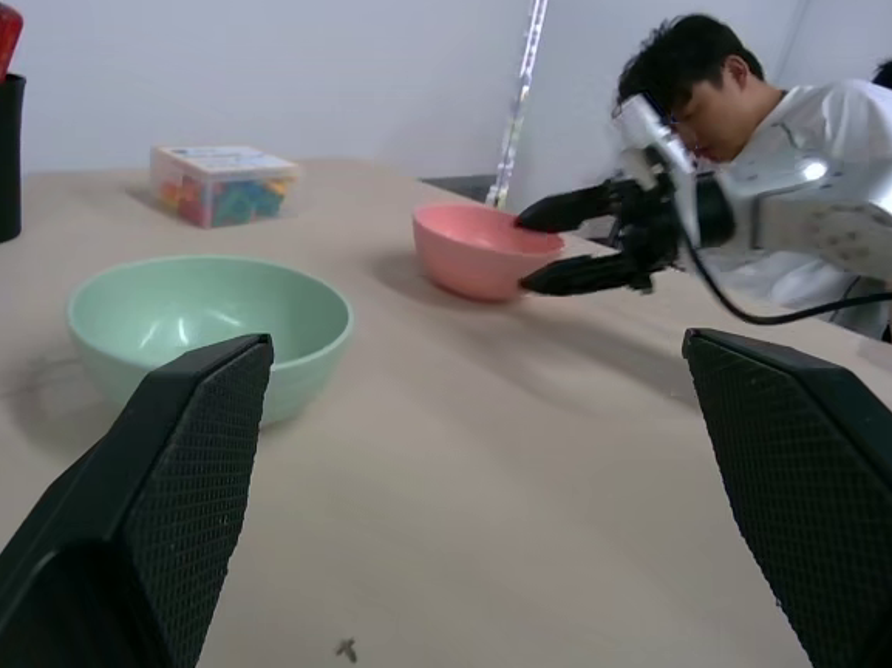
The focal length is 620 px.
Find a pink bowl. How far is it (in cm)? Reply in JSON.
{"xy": [473, 251], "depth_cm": 46.5}
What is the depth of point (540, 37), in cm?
122.7
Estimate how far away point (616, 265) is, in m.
0.423
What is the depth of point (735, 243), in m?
0.400
